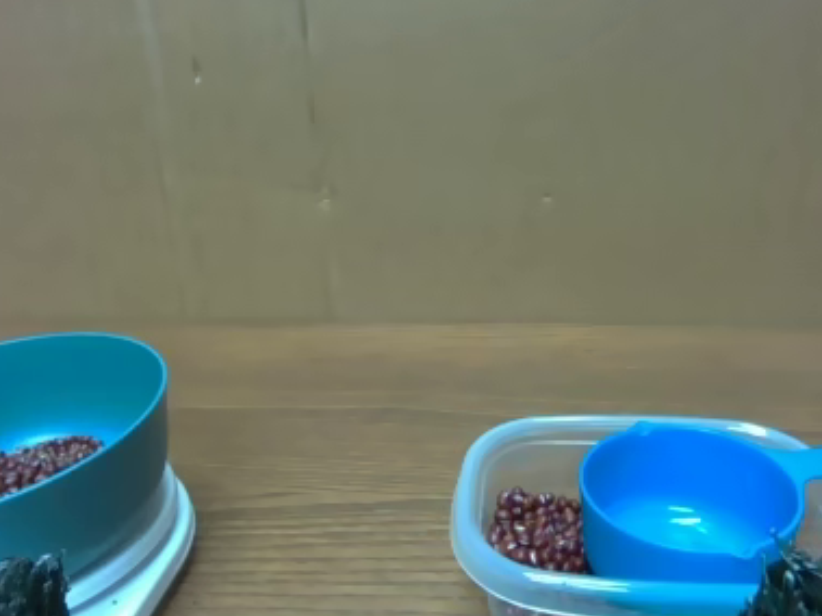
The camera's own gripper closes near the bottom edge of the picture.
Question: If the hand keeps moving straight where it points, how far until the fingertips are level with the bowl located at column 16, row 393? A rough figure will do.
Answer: 0.28 meters.

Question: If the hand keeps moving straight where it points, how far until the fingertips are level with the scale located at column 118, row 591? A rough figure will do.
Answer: 0.17 meters.

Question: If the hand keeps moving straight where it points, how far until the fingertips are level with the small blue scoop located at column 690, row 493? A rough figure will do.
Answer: 0.20 meters.

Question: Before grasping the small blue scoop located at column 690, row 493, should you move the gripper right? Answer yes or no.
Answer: Yes.

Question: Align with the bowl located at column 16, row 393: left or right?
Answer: Left.

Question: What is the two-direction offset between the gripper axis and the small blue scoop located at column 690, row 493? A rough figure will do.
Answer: Right: 0.13 meters, then down: 0.13 meters.

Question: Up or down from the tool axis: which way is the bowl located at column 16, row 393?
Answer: Down.

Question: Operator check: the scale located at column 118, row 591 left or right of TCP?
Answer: Left.

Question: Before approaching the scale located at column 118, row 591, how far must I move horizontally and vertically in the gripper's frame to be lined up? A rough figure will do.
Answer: Left: 0.14 meters, then down: 0.17 meters.

